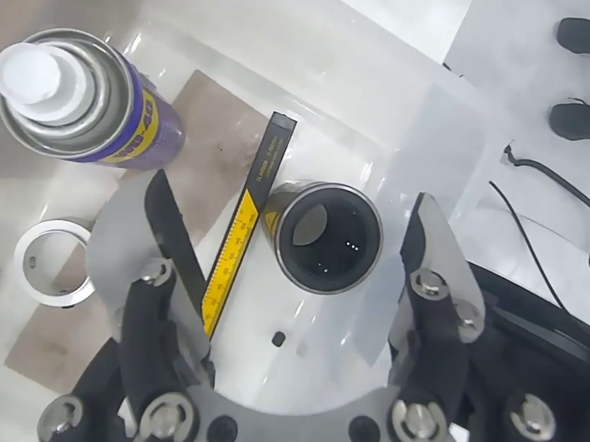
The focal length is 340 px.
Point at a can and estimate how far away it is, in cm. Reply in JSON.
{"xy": [323, 231], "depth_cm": 21.8}
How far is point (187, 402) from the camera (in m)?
0.06
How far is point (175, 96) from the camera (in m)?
0.21
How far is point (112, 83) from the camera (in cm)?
10.9
